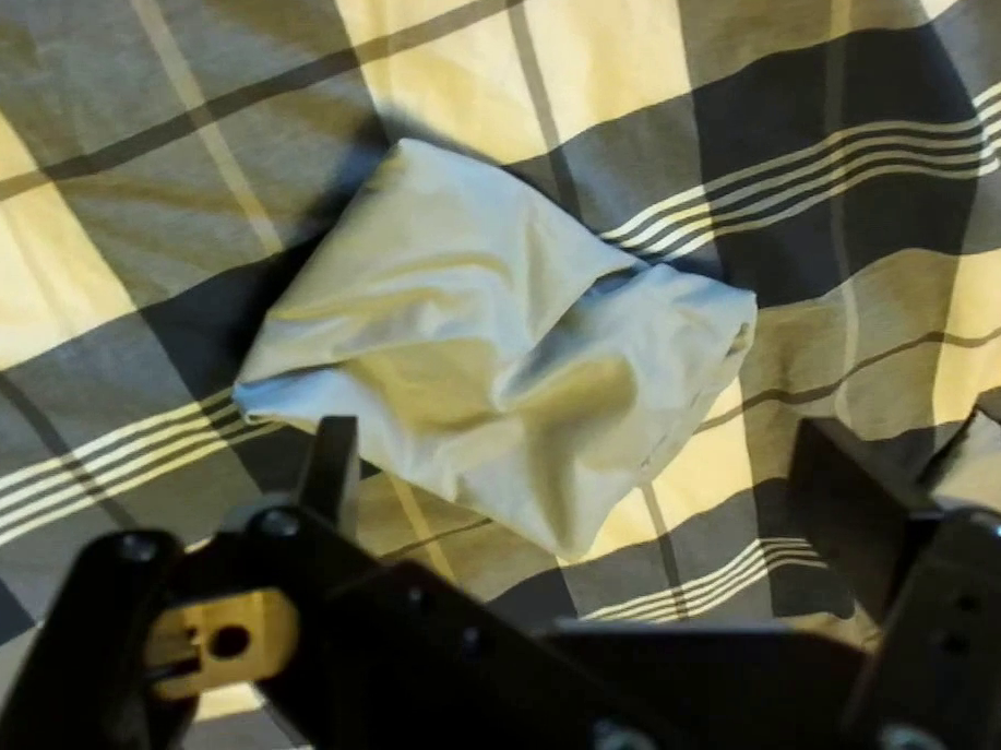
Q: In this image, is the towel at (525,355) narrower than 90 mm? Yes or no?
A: No.
